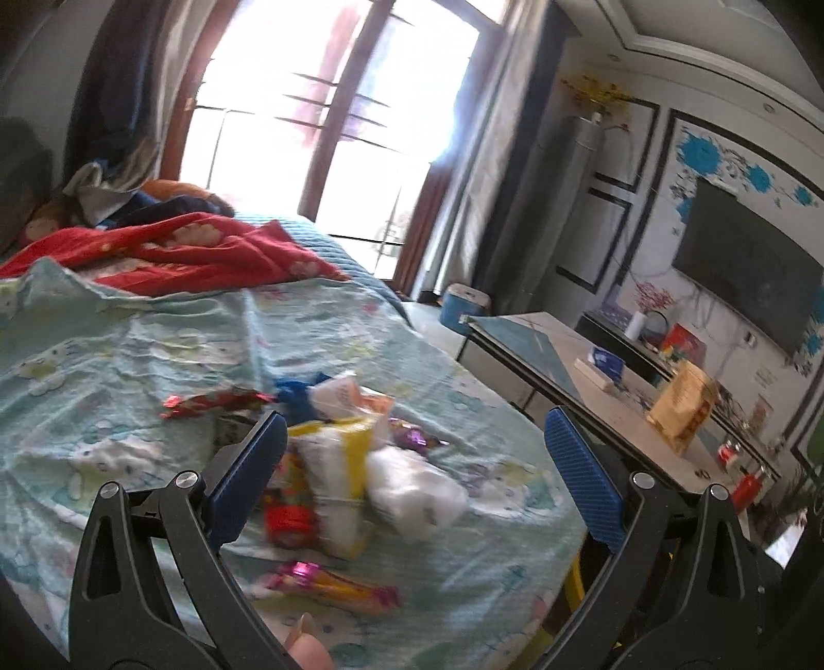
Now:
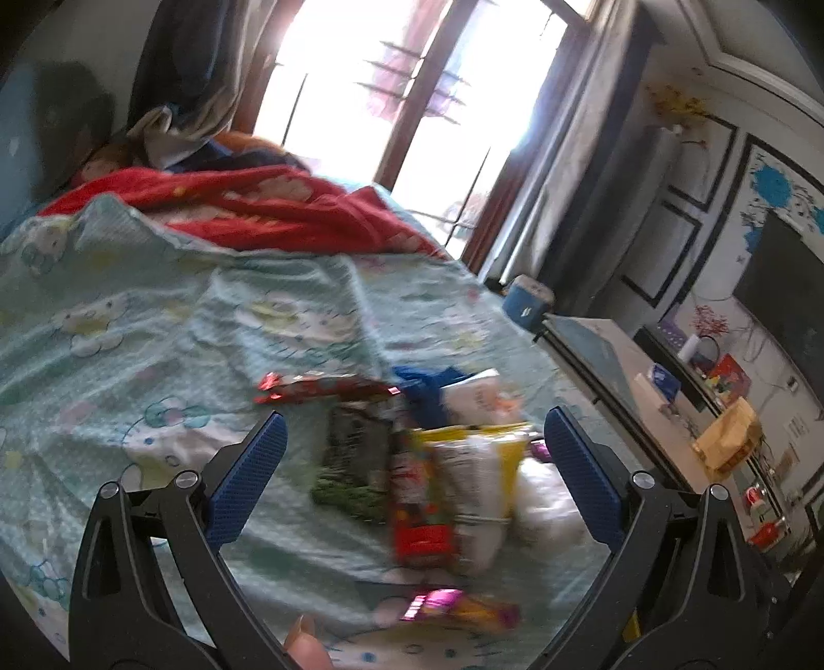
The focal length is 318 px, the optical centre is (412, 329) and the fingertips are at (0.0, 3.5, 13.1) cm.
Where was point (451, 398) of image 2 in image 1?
[317, 399]
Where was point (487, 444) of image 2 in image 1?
[335, 434]
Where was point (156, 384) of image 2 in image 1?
[91, 411]
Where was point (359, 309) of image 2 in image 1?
[250, 334]
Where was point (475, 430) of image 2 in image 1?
[330, 423]
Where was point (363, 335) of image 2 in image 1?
[251, 356]
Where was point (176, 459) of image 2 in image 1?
[105, 465]
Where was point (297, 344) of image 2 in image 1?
[199, 370]
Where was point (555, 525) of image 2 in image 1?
[395, 503]
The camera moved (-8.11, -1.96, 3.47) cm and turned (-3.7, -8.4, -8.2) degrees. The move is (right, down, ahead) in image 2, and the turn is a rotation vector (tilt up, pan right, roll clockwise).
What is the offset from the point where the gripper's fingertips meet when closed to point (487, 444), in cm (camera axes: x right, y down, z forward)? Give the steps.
In image 1: (335, 434)
Lens distortion: too large to triangulate
Depth by eye ~ 19.0 cm
Right of the camera ~ 4.8 cm
Down from the camera ~ 7.4 cm
Offset = (right, down, depth) - fingertips = (4.8, 7.4, 19.0) - (0.0, 3.5, 13.1) = (4.8, 3.9, 5.9) cm
Between the fingers? no
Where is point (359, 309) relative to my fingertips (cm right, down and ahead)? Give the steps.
In image 1: (250, 334)
Lens distortion: too large to triangulate
Depth by eye ~ 31.8 cm
Right of the camera = (x - centre x) * depth / focal length = (359 - 412) * 31.8 / 318 = -5.3 cm
Down from the camera = (y - centre y) * depth / focal length = (309 - 329) * 31.8 / 318 = -2.0 cm
Offset = (right, down, depth) - fingertips = (-5.3, -2.0, 31.8) - (0.0, 3.5, 13.1) = (-5.3, -5.5, 18.7) cm
Between the fingers? no
